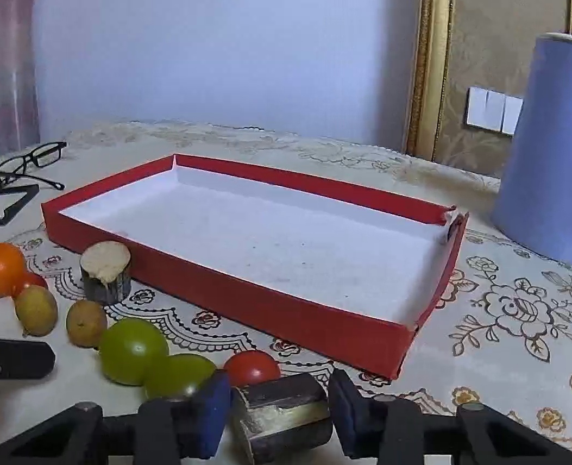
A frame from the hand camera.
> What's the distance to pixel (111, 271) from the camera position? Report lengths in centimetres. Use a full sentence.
In this image, the depth of pixel (111, 271) is roughly 23.2 centimetres.
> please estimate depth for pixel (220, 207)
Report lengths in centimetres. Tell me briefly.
The depth of pixel (220, 207) is 39.0 centimetres.
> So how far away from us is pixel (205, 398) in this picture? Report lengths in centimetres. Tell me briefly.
Pixel (205, 398) is at a depth of 9.4 centimetres.
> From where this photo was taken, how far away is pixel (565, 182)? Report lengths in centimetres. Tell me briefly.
By my estimate, pixel (565, 182) is 32.3 centimetres from the camera.
